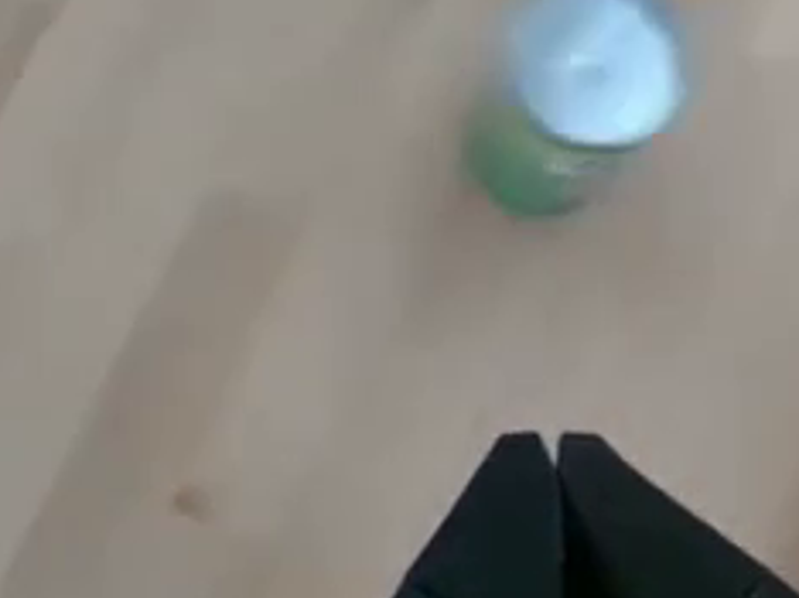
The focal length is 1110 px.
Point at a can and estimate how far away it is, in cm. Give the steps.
Position in the image: (589, 93)
Opposite edges: (510, 25), (627, 154)
Size in the image = √((627 − 510)² + (154 − 25)²) = 174 px
Real size ≈ 6.3 cm
Depth = focal length × real size ÷ size in the image = 1110 × 6.3 ÷ 174 = 40.2 cm
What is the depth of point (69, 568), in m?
0.440
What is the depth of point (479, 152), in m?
0.486
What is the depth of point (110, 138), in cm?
47.5
